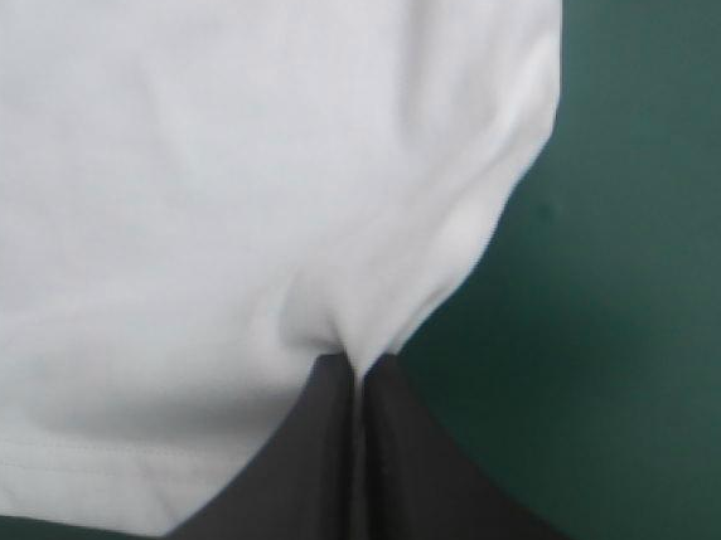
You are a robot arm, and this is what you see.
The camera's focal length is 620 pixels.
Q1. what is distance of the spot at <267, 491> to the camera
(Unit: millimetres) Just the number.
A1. 76

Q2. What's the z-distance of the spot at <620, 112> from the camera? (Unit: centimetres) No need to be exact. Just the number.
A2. 16

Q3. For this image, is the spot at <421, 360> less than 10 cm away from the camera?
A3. No

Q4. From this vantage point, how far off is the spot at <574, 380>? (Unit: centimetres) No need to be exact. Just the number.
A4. 17

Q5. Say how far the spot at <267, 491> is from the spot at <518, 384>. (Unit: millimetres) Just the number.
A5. 112

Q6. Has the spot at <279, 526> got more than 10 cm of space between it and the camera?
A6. No

